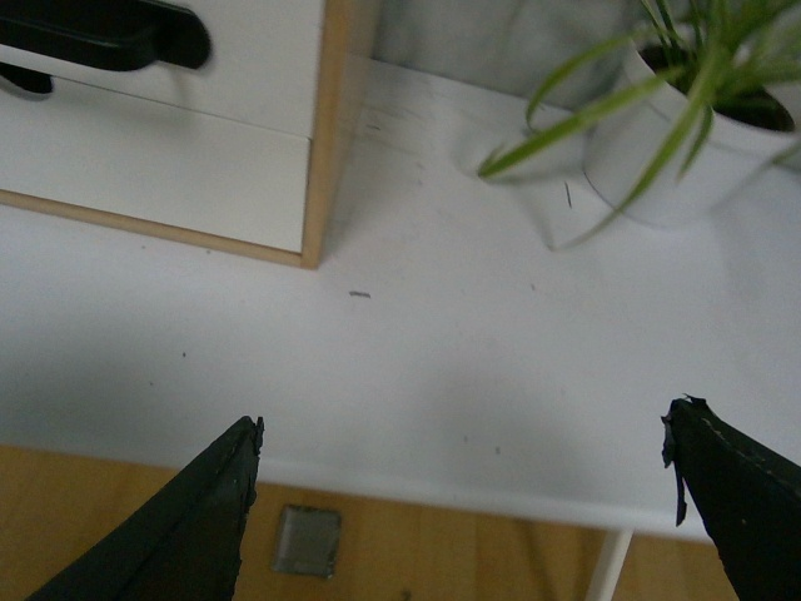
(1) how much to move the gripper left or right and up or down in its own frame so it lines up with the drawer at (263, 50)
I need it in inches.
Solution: left by 3.0 inches; up by 2.2 inches
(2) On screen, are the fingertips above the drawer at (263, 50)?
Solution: no
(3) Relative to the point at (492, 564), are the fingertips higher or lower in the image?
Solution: higher
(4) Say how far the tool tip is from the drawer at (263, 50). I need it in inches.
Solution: 8.6 inches
